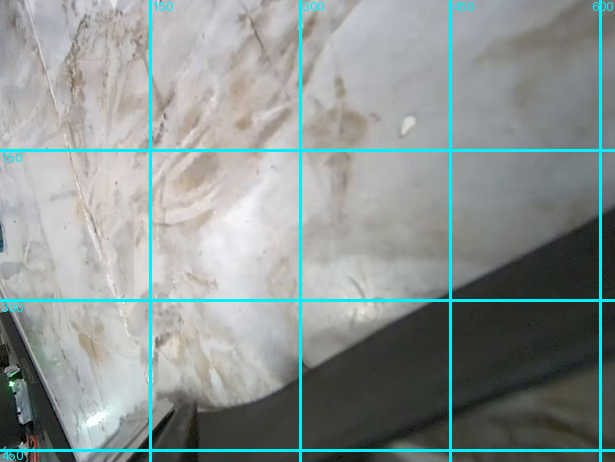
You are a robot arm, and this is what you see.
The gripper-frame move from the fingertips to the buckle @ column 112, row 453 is 53 millimetres left, 41 millimetres down and 17 millimetres forward.
